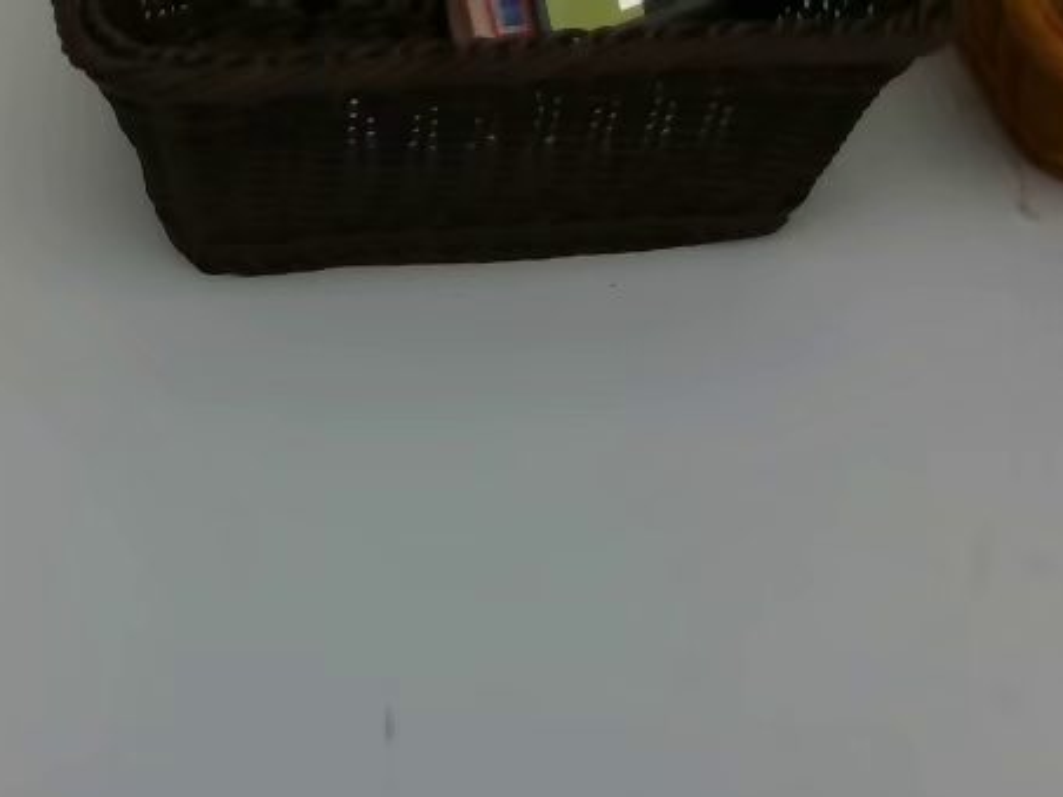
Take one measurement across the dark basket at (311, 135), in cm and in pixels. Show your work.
Actual size: about 24.1 cm
Edges: (130, 136), (845, 136)
Size in the image = 845 - 130 = 715 px
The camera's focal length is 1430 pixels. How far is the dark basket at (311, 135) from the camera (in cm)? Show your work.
Distance from the camera = focal length * actual size / size in the image = 1430 * 24.1 / 715 = 48.2 cm
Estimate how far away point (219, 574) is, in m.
0.446
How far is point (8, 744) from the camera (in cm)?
41.3
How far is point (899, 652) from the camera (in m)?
0.426
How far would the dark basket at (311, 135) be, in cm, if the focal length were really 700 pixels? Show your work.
Distance from the camera = focal length * actual size / size in the image = 700 * 24.1 / 715 = 23.6 cm
